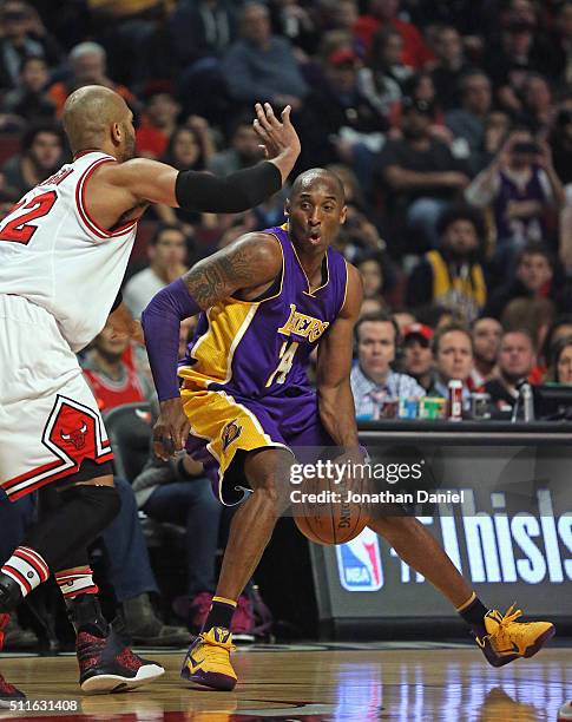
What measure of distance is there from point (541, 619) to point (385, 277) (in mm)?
7855

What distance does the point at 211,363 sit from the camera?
1149 cm

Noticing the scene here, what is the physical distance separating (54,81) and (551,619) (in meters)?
10.9

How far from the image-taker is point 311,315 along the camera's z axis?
11.5 m

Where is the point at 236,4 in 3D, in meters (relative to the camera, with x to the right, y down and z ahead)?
(-0.49, -3.55, 28.67)

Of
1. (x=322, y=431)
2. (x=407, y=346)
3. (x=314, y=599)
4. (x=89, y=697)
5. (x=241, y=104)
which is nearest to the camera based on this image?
(x=89, y=697)

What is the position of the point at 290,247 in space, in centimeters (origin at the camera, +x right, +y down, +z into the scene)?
(2, -45, 1146)

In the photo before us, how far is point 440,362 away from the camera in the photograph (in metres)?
17.9

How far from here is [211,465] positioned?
1151 centimetres

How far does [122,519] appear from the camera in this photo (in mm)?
13969

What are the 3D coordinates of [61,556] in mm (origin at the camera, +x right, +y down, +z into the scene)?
(-728, 635, 9359)

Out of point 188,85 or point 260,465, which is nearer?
point 260,465

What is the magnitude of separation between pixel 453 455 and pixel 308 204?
3.87 metres

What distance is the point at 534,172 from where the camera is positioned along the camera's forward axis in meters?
26.8

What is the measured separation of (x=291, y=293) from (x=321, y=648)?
9.26ft

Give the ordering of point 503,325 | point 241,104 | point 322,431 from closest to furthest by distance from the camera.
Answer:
point 322,431 → point 503,325 → point 241,104

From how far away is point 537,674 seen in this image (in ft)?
37.2

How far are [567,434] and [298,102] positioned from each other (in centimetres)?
1146

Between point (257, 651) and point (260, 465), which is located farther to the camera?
point (257, 651)

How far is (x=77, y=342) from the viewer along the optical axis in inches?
384

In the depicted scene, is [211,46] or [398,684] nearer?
[398,684]

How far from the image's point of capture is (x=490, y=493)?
15.1 meters

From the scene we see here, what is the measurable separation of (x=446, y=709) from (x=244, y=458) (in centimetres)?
220
